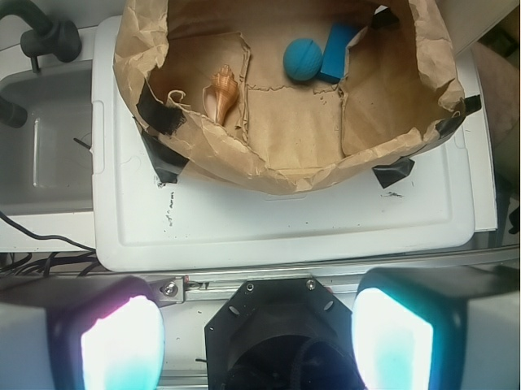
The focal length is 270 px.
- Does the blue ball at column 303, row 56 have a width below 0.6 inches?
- No
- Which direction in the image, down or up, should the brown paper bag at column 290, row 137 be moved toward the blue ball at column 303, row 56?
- Up
